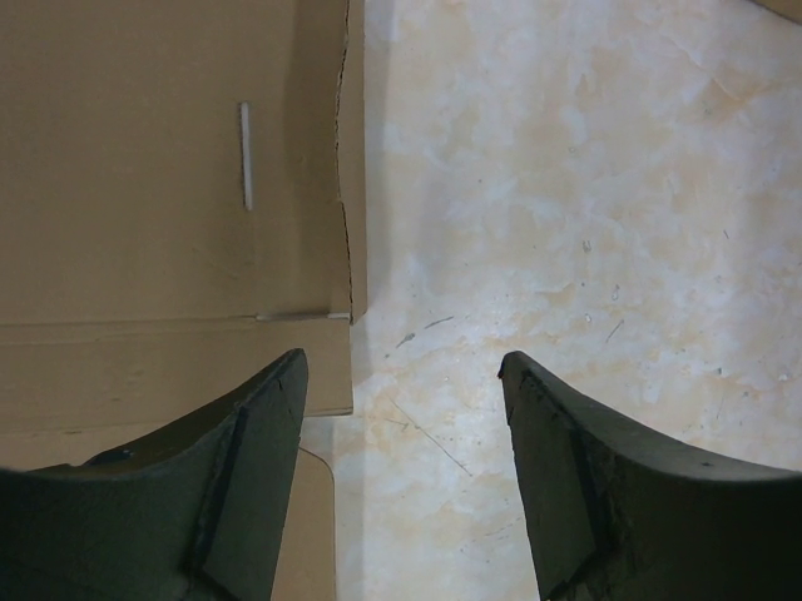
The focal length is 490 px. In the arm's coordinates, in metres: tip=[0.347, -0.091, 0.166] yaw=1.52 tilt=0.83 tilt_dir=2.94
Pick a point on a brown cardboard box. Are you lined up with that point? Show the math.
Brown cardboard box: at (157, 282)
Where the gripper would land if lowered vertically: (373, 319)
Error right in the image ≈ -0.121 m
Error up in the image ≈ 0.023 m
Image right, in the arm's axes = (cos(yaw), sin(yaw)) = (cos(1.52), sin(1.52)) = (0.051, 0.999)
Image up, in the arm's axes = (-sin(yaw), cos(yaw)) = (-0.999, 0.051)
Move = error right * image right + error up * image up = -0.121 * (0.051, 0.999) + 0.023 * (-0.999, 0.051) = (-0.029, -0.120) m
Goal = tip + move = (0.347, -0.091) + (-0.029, -0.120) = (0.318, -0.211) m
Distance to move = sqrt((-0.029)^2 + (-0.120)^2) = 0.123 m
Lined up (within 0.02 m)? 0.123 >= 0.02, so no
